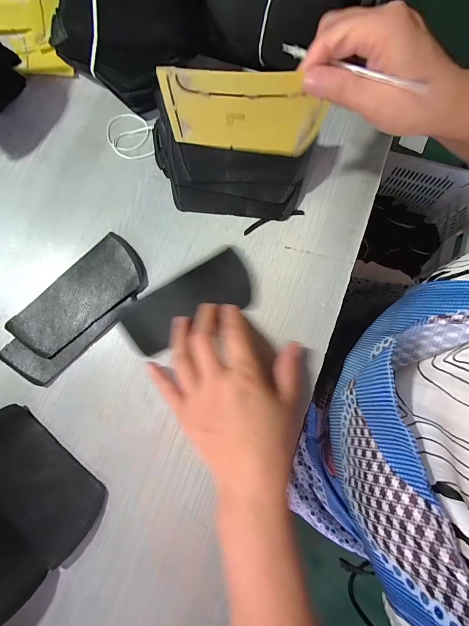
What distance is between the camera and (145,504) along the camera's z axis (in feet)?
0.833

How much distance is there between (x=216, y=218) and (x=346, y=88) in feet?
0.524

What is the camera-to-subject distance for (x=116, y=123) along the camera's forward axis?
1.095 feet

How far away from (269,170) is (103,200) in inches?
7.57

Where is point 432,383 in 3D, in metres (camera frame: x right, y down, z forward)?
(0.137, 0.049, 0.190)

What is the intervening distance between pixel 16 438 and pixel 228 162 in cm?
34.4

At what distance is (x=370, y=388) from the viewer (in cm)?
22.6

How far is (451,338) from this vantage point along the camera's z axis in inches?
7.60

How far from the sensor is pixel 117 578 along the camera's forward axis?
23.9 cm

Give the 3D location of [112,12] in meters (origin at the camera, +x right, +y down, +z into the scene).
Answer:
(-0.122, -0.299, 0.274)

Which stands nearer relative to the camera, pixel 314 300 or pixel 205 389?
pixel 205 389

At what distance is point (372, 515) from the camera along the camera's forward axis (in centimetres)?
19.5

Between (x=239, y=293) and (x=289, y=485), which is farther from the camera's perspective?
(x=289, y=485)

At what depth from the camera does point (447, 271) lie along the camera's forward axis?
0.241 meters

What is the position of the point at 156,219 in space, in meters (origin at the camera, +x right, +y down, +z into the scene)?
(-0.088, -0.106, 0.312)

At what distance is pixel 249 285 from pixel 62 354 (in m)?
0.203

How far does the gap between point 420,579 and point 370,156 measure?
0.375 meters

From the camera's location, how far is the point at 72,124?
0.338 metres

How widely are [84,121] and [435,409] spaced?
463 mm

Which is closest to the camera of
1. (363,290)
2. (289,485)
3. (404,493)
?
(404,493)

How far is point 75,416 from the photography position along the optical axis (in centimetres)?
27.1

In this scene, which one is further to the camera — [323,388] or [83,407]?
[323,388]

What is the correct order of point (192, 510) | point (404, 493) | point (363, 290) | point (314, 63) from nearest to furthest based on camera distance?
point (404, 493)
point (314, 63)
point (192, 510)
point (363, 290)
